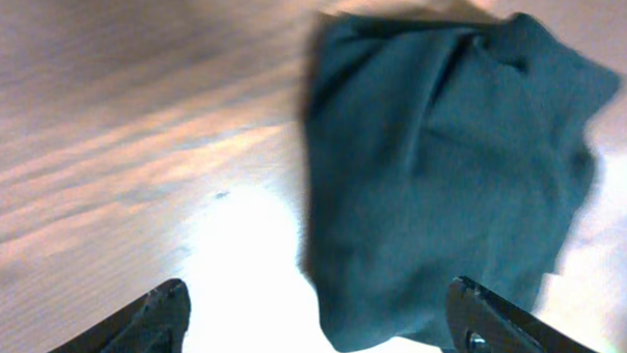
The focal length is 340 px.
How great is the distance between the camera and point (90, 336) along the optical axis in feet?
0.204

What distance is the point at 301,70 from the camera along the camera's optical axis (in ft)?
0.695

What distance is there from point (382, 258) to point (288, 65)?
0.127 meters

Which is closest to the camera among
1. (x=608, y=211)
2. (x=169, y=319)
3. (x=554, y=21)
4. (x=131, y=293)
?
(x=169, y=319)

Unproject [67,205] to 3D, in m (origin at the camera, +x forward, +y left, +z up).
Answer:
(0.186, 0.135, -0.016)

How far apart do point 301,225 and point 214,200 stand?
0.189ft

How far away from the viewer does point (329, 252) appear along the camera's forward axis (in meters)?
0.189

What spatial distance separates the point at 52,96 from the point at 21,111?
1.7cm

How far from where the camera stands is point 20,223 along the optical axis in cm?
18.1

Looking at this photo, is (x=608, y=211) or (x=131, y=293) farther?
(x=608, y=211)

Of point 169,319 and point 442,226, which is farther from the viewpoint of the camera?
point 442,226

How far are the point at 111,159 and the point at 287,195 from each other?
102 millimetres

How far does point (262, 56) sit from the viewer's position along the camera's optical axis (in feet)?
0.672

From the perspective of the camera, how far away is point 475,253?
18.5 centimetres

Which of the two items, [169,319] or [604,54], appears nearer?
[169,319]

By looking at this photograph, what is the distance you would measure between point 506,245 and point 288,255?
132 mm

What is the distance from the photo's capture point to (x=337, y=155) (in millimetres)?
193

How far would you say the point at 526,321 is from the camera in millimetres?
66

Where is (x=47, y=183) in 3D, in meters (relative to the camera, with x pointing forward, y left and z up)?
(0.182, 0.143, -0.004)

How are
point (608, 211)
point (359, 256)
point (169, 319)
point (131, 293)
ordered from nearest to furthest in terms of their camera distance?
point (169, 319), point (359, 256), point (131, 293), point (608, 211)

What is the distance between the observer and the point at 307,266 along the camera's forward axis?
0.742ft

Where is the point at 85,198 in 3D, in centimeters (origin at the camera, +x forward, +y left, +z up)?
(18.8, 12.6, -1.2)

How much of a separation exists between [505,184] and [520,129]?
0.036 m
